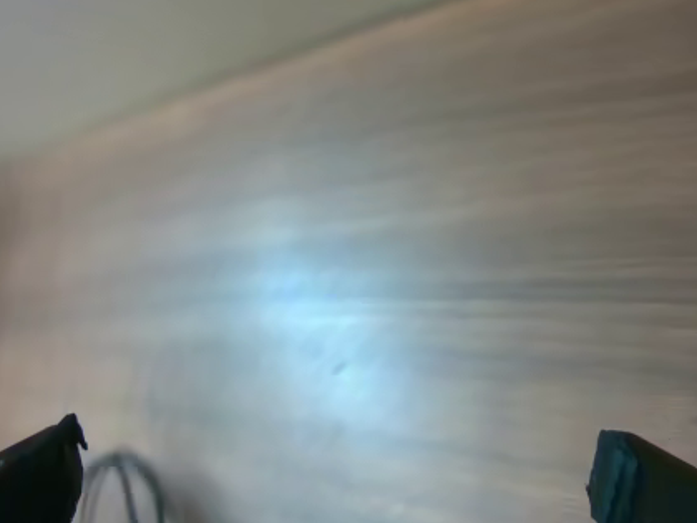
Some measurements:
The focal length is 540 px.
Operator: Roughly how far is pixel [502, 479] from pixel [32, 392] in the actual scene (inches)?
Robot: ~22.2 inches
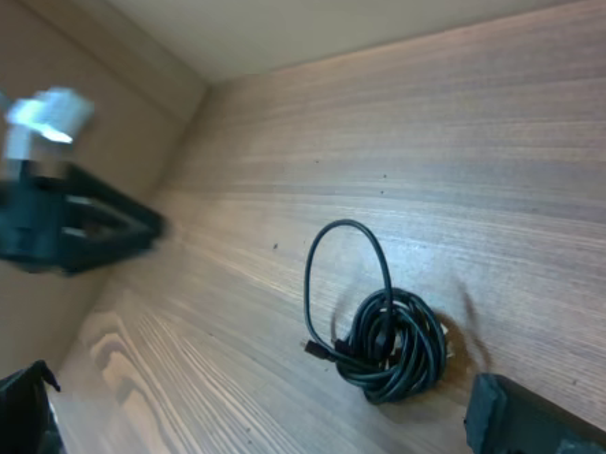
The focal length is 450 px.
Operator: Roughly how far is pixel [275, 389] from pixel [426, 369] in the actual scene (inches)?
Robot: ~7.5 inches
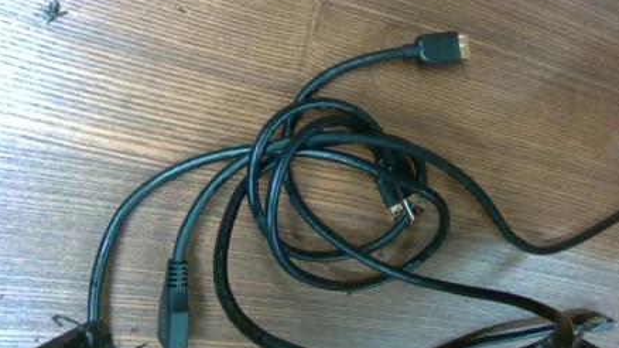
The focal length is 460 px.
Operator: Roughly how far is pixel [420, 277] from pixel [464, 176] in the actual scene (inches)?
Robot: ~2.4 inches
